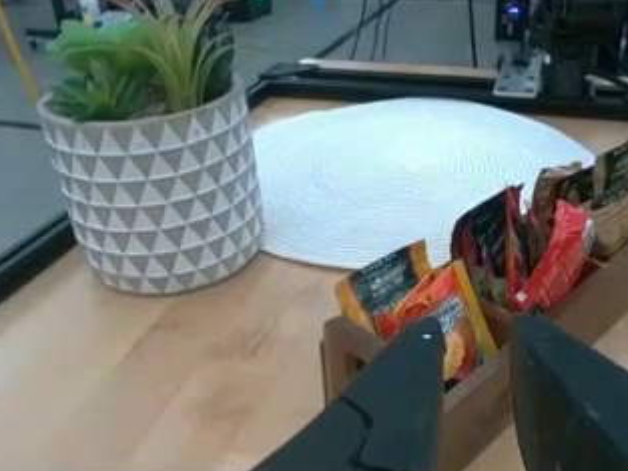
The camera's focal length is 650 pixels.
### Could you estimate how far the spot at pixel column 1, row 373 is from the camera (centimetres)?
40.9 cm

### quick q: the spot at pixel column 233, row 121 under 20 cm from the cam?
Nope

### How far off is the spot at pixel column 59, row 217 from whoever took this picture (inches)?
21.2 in

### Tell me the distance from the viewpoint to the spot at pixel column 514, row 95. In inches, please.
29.3 in

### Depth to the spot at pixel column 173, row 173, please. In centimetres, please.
41.8 cm

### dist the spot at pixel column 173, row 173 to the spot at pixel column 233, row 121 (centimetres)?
5.4 cm

